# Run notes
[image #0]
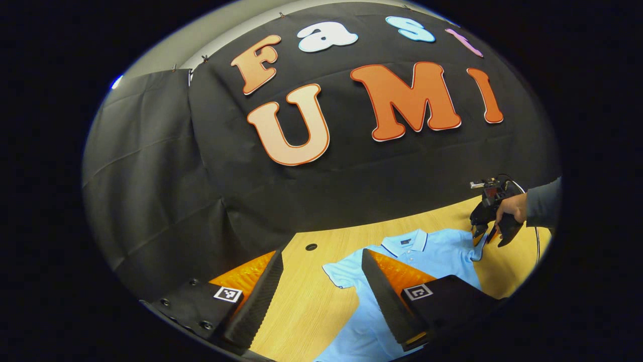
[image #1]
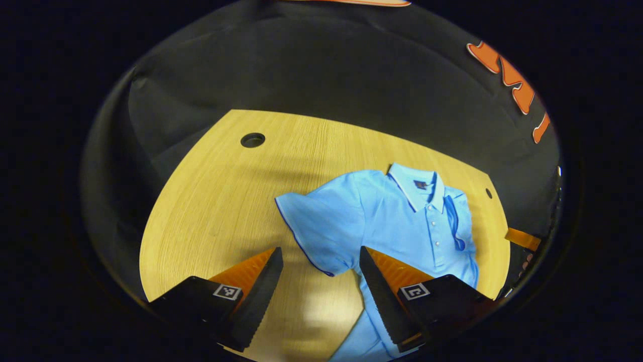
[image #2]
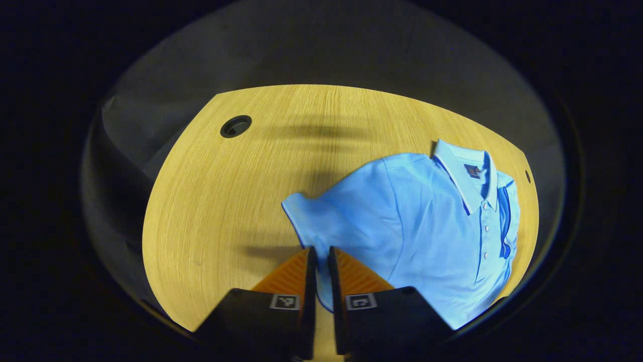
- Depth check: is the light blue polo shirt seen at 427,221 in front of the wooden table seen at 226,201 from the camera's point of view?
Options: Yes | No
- Yes
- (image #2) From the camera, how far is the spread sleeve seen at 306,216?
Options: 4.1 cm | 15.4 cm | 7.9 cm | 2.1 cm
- 15.4 cm
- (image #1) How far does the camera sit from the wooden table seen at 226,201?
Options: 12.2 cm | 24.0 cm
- 24.0 cm
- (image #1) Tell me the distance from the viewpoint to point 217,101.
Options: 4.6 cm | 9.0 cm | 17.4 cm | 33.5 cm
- 33.5 cm
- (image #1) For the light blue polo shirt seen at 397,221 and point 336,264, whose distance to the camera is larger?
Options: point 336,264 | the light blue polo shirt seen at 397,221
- the light blue polo shirt seen at 397,221
